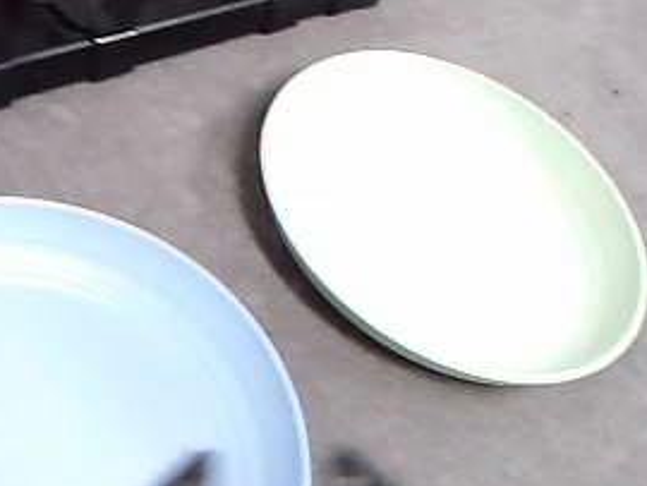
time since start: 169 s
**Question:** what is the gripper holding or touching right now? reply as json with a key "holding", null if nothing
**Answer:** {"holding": null}

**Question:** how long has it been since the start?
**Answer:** 169 s

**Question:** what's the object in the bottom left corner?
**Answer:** a light blue plate

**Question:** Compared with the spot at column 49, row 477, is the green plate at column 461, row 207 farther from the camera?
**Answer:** yes

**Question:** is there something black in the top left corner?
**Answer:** yes, there is

